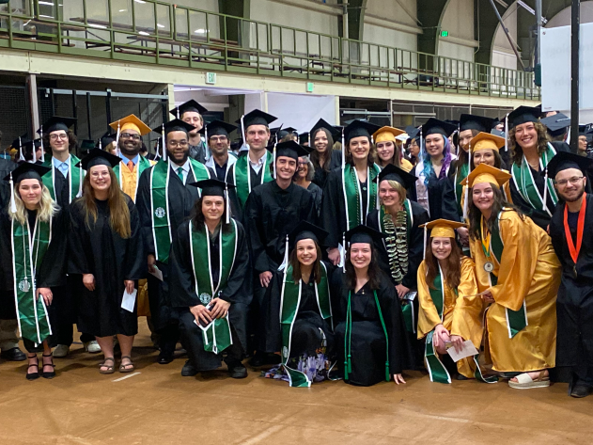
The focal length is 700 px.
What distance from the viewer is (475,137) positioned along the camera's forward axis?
555 cm

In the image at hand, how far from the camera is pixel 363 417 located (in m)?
4.25

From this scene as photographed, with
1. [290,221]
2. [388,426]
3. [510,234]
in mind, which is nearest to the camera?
[388,426]

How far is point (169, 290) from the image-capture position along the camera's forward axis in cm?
557

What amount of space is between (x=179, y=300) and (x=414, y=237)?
6.18 ft

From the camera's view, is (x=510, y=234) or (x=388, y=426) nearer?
(x=388, y=426)

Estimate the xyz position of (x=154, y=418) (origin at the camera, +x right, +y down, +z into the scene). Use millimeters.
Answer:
(-880, 1213, 4334)

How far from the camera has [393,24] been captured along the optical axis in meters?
24.5

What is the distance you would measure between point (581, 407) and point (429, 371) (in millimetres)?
1086

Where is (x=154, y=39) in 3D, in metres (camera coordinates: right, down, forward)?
(-2.85, -3.68, 14.02)

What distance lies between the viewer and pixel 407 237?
17.9 feet

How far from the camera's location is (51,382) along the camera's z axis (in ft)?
17.2

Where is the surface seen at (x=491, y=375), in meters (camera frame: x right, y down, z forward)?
(1.38, 1.09, 5.03)

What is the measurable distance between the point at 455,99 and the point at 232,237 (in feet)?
71.2

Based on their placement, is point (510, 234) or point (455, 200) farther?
point (455, 200)

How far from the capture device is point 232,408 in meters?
4.50

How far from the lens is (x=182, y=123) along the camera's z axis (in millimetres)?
6054

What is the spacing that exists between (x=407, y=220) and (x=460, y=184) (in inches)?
25.3

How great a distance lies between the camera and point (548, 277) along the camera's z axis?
4867mm

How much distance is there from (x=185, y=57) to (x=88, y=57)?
3.50 meters

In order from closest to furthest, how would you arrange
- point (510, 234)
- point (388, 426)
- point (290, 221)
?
point (388, 426) < point (510, 234) < point (290, 221)

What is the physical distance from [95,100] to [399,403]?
34.6 feet
